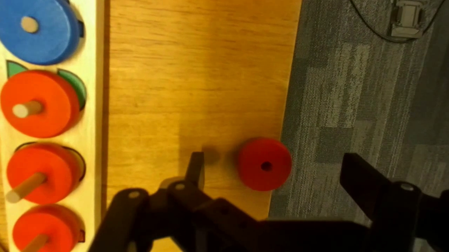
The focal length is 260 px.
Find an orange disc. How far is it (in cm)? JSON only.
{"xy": [259, 157], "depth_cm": 16.6}
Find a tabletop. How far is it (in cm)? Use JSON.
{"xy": [196, 87], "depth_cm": 16.1}
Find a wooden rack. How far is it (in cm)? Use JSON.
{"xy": [86, 135], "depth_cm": 15.2}
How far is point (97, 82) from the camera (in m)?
0.15
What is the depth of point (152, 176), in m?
0.18
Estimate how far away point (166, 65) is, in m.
0.16
